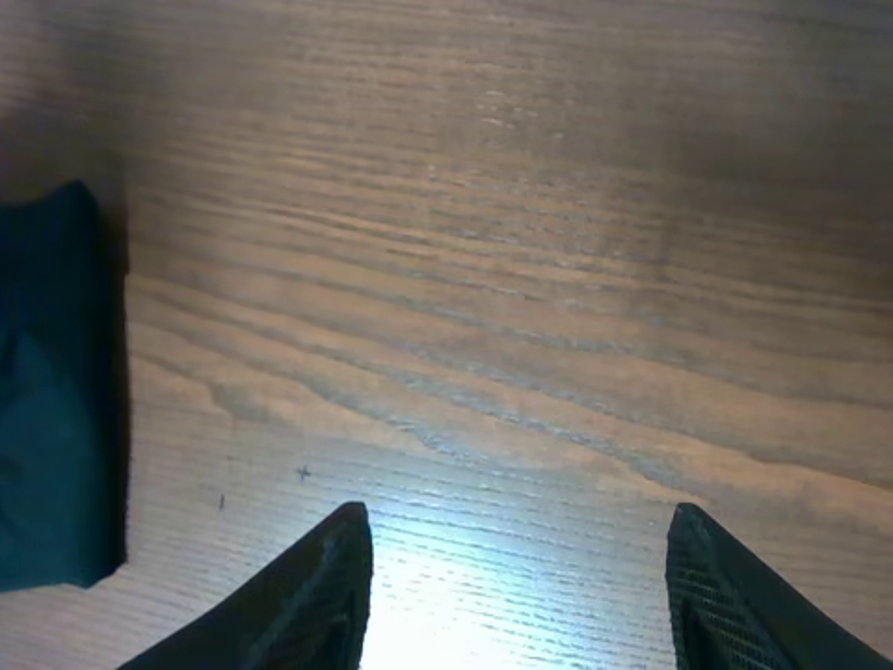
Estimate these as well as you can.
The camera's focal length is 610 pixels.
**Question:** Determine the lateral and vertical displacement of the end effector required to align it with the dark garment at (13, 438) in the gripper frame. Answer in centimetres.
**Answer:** Go 21.7cm to the left and 7.6cm down.

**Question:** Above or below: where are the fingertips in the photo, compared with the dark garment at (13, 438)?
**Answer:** The fingertips appear below the dark garment at (13, 438) in the photo.

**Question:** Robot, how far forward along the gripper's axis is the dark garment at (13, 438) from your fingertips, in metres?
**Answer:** 0.140m in the pointing direction.

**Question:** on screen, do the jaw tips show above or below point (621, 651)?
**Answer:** The jaw tips appear above point (621, 651) in the frame.

